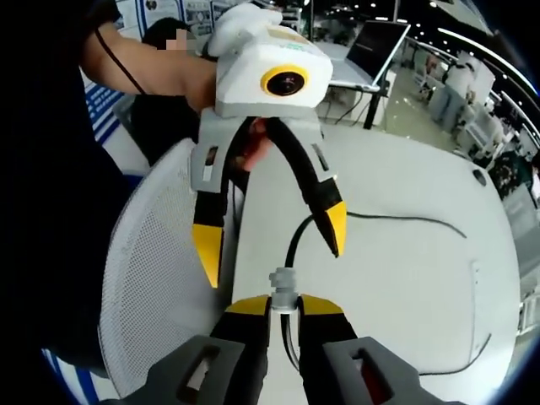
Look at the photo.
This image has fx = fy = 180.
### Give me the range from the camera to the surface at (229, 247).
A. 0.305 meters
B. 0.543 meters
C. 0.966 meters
A

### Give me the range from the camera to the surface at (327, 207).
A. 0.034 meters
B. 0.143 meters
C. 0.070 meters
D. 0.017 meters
B

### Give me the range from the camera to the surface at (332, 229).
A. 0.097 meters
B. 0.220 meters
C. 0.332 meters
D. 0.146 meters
D

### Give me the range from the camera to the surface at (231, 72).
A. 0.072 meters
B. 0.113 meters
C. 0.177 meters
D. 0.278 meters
A

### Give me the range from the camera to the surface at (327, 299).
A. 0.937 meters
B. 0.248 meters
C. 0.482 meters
B

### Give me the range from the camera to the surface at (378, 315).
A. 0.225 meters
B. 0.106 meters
A

